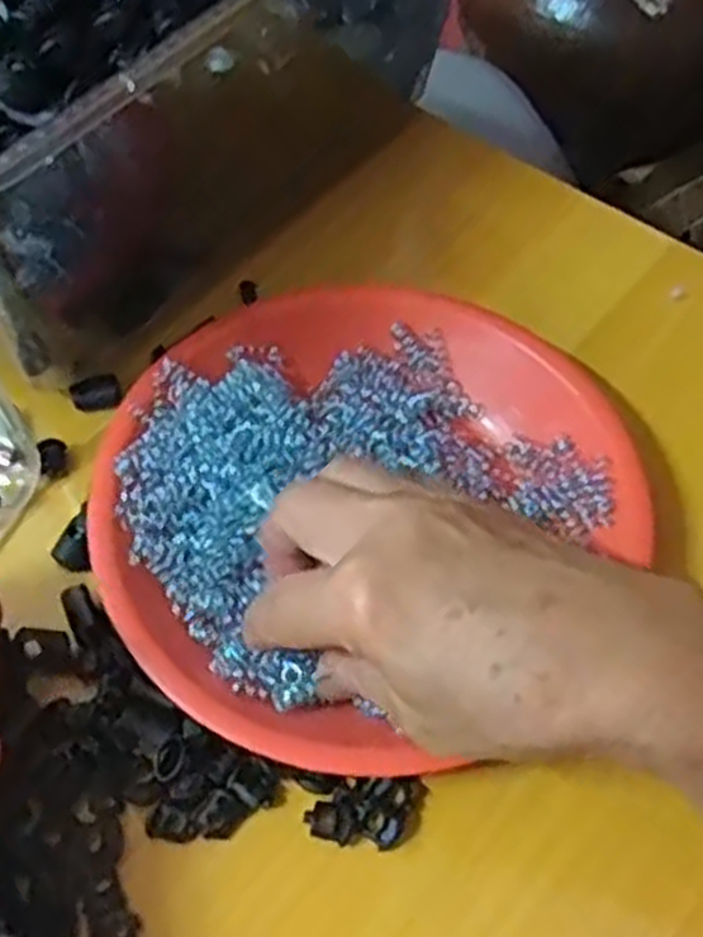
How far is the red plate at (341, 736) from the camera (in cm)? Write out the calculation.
Endpoints: (85, 527), (653, 527)
Actual size ≈ 21.0 cm
Size in the image = 653 - 85 = 568 px
Focal length ≈ 1010 px
Depth = focal length × actual size / size in the image = 1010 × 21.0 / 568 = 37.3 cm
